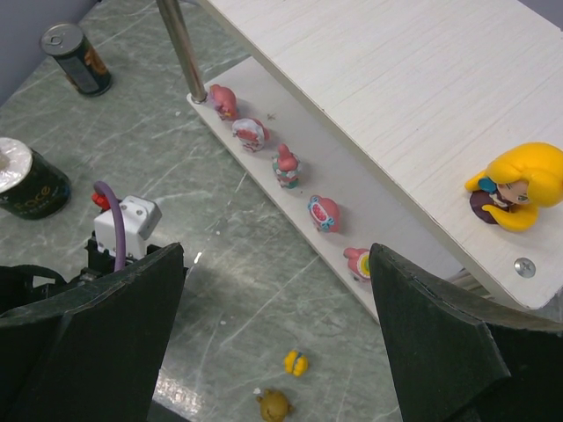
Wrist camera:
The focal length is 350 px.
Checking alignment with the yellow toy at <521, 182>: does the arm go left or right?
Right for the yellow toy at <521, 182>.
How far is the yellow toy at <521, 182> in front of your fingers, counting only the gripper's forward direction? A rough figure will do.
Around 0.04m to go.
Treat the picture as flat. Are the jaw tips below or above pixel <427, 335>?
In the picture, the jaw tips are above pixel <427, 335>.
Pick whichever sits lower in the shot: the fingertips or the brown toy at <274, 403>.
In the shot, the brown toy at <274, 403> appears lower than the fingertips.
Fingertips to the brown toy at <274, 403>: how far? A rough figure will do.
The brown toy at <274, 403> is 0.37m away.
